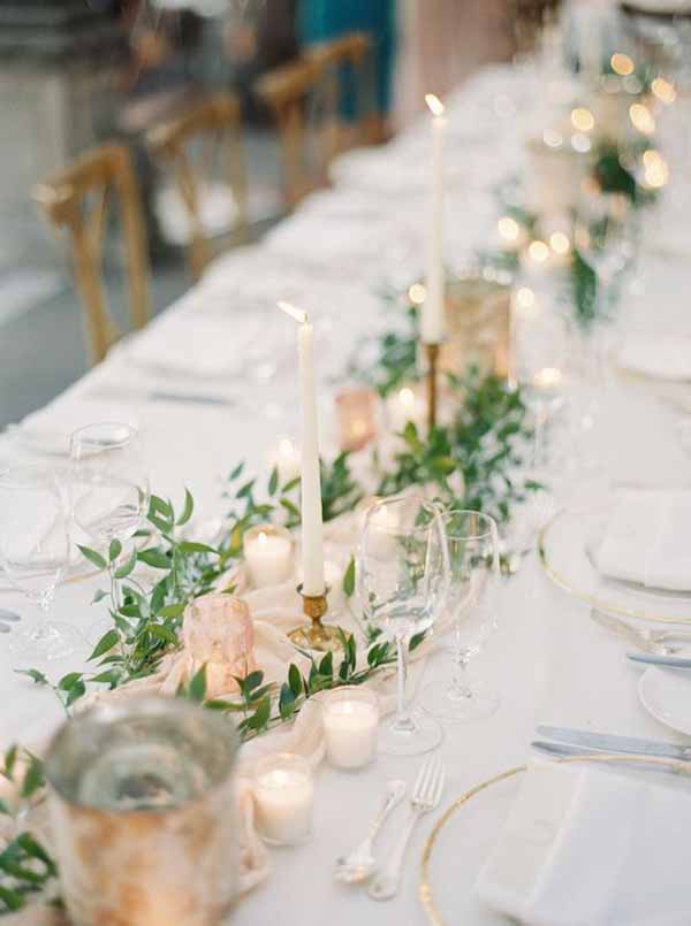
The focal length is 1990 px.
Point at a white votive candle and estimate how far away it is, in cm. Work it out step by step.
Pixel: (283, 798)
Edges: (281, 752), (286, 844)
Size in the image = √((286 − 281)² + (844 − 752)²) = 92 px
Physical size ≈ 6.9 cm
Distance from the camera = focal length × physical size / size in the image = 1990 × 6.9 / 92 = 149.2 cm
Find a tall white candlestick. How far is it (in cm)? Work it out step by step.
Pixel: (309, 457)
Edges: (302, 312), (313, 595)
Size in the image = √((313 − 302)² + (595 − 312)²) = 283 px
Physical size ≈ 22.9 cm
Distance from the camera = focal length × physical size / size in the image = 1990 × 22.9 / 283 = 161.0 cm
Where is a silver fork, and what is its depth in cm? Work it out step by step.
Pixel: (417, 810)
Edges: (378, 900), (438, 758)
Size in the image = √((438 − 378)² + (900 − 758)²) = 154 px
Physical size ≈ 11.8 cm
Distance from the camera = focal length × physical size / size in the image = 1990 × 11.8 / 154 = 152.5 cm
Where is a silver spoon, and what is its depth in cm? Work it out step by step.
Pixel: (363, 851)
Edges: (346, 882), (401, 781)
Size in the image = √((401 − 346)² + (882 − 781)²) = 115 px
Physical size ≈ 8.5 cm
Distance from the camera = focal length × physical size / size in the image = 1990 × 8.5 / 115 = 147.1 cm
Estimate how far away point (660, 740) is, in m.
1.600
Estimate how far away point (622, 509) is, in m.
1.920
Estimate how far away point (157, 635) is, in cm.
166.0
